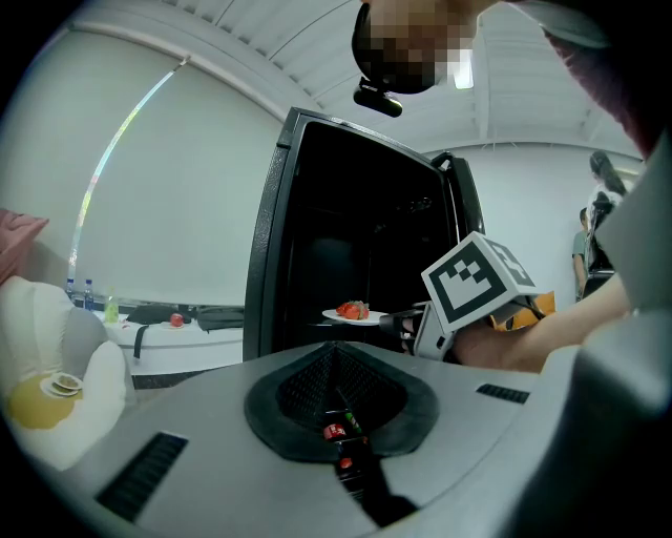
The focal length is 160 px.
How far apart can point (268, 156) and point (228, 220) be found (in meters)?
0.82

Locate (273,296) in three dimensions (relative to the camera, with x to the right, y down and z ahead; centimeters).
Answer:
(-7.0, 3.3, 17.0)

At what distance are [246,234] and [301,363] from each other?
4.467 ft

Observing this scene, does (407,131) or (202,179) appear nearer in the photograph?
(202,179)

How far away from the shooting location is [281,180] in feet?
0.61

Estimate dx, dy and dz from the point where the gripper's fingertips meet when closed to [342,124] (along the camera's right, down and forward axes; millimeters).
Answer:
(5, -310, 116)

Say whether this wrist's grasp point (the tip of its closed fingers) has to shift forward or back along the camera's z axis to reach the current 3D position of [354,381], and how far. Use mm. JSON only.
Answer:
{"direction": "back", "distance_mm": 24}

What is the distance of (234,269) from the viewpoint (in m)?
1.10

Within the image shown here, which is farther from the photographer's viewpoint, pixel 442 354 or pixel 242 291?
pixel 242 291

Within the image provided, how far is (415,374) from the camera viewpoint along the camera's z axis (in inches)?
2.49

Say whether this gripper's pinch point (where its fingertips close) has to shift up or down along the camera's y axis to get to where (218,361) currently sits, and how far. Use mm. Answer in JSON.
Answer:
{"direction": "down", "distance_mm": 562}

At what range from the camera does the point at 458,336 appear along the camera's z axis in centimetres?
10.8

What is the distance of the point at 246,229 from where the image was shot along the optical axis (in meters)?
1.19

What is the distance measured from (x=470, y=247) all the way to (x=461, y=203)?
24.5 cm

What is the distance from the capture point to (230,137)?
1.00m

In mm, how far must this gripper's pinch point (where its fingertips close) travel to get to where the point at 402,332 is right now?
97

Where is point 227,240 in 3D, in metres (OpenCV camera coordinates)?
(-0.828, -0.212, 1.063)

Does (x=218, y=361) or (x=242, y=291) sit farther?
(x=242, y=291)

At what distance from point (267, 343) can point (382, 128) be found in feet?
9.29

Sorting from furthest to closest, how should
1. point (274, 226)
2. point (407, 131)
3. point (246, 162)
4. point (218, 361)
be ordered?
point (407, 131) → point (246, 162) → point (218, 361) → point (274, 226)

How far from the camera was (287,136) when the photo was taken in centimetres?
19.2

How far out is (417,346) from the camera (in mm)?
126

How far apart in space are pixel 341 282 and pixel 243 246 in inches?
40.25

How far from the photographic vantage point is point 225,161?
100.3 centimetres

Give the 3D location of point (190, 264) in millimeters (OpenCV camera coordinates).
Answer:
(-976, -24, 845)

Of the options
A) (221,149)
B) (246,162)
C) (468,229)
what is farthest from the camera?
(246,162)

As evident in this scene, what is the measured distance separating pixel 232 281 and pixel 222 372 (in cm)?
126.2
